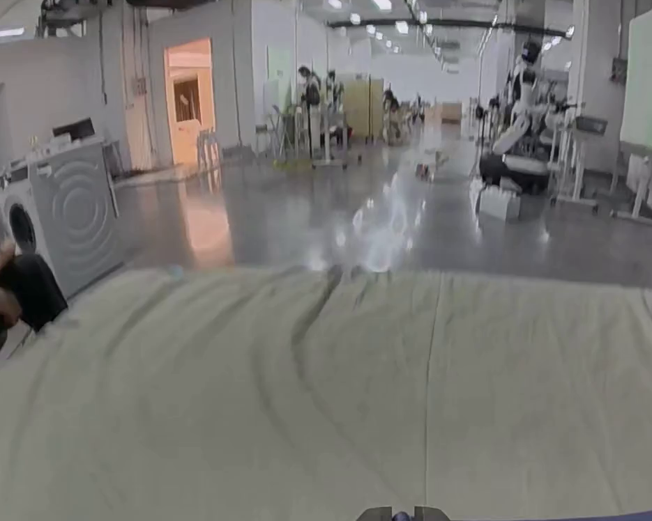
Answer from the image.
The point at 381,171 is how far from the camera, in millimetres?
I'd estimate 4684 millimetres.
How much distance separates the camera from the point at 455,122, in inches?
239.1 inches from the camera.
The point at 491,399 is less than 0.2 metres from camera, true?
No.
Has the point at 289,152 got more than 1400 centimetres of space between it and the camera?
No.
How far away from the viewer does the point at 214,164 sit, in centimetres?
Close to 625.7 centimetres.
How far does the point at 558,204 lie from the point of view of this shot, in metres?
I'd estimate 3.234 metres.
